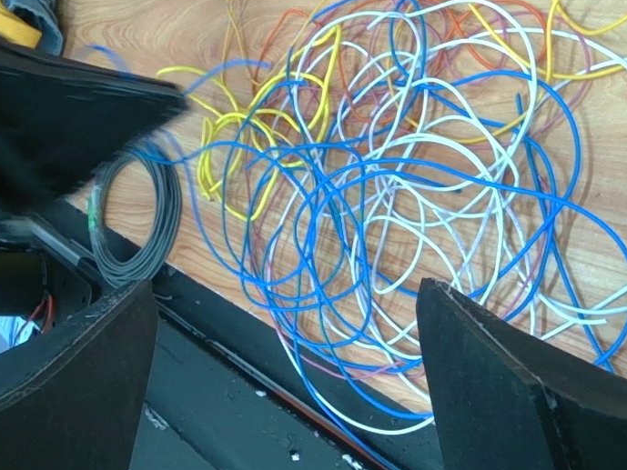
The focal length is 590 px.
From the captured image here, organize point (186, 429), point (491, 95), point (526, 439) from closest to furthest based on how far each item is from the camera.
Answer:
point (526, 439)
point (491, 95)
point (186, 429)

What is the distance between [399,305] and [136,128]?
15.8 centimetres

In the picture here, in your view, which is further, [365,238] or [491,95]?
[365,238]

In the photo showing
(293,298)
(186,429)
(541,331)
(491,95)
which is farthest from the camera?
(186,429)

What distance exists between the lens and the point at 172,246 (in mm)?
439

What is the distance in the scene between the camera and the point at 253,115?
1.234ft

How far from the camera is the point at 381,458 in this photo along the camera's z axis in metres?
0.316

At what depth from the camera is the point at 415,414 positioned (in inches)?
11.55

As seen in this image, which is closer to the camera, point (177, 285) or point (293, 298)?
point (293, 298)

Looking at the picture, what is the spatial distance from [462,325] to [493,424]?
0.068 ft

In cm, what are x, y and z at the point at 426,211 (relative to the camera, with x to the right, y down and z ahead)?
(5.6, -1.2, 29.6)

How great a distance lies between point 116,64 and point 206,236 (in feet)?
0.720

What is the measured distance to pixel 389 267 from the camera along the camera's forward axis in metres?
0.308

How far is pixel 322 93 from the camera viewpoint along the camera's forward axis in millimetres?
345

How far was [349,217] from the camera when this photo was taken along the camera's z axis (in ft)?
1.067

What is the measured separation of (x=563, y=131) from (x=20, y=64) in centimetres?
23.4

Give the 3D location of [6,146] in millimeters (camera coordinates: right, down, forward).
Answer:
(-129, -37, 240)

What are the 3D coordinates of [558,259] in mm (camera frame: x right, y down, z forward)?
(103, 10, 252)

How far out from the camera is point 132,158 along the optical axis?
0.490 metres

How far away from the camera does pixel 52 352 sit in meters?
0.095

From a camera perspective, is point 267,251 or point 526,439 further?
point 267,251

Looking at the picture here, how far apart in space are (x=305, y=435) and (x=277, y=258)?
105 millimetres

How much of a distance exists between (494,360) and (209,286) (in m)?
0.329
